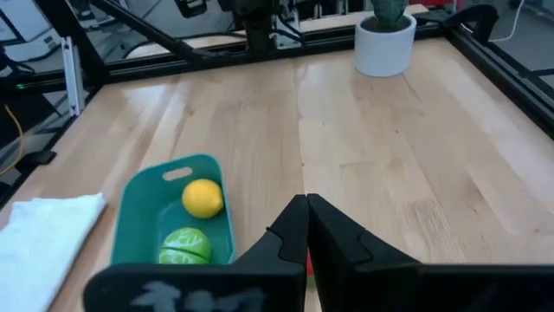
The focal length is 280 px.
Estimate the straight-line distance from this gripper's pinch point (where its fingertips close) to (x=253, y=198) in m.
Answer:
0.23

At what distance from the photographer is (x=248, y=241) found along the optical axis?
297mm

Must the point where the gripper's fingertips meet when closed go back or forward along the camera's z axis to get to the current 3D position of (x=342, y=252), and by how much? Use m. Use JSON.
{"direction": "back", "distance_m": 0.047}

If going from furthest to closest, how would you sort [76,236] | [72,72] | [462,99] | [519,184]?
[72,72], [462,99], [76,236], [519,184]

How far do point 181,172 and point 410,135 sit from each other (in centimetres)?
29.4

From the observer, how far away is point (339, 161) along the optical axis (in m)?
0.36

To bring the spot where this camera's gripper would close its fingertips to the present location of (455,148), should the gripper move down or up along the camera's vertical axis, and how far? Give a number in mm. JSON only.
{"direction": "up", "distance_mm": 30}

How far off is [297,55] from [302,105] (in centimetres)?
16.8

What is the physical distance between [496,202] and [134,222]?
37.5cm

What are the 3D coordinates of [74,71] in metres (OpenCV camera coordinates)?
(-0.395, -0.167, 0.539)

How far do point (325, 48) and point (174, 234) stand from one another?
0.45 metres

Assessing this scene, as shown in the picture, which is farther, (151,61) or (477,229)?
(151,61)

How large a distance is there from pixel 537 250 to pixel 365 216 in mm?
149

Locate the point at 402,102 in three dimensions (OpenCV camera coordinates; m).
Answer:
(0.185, -0.083, 0.420)

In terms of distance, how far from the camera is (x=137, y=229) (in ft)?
0.96

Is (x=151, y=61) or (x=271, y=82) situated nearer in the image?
(x=271, y=82)

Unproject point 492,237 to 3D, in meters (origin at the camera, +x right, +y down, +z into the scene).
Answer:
(0.202, 0.075, 0.262)

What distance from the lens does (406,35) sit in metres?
0.43

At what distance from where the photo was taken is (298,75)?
516 millimetres

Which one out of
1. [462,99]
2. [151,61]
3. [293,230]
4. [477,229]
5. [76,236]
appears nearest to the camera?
[293,230]

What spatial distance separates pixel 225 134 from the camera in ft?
1.40

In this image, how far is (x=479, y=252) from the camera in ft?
0.84

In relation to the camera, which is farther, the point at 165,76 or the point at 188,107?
the point at 165,76

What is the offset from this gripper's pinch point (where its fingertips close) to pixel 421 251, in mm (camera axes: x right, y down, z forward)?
(124, 70, 154)

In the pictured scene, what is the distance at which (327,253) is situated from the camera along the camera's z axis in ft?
0.24

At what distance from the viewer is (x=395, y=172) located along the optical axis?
0.33 m

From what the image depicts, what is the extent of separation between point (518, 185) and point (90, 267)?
1.536 feet
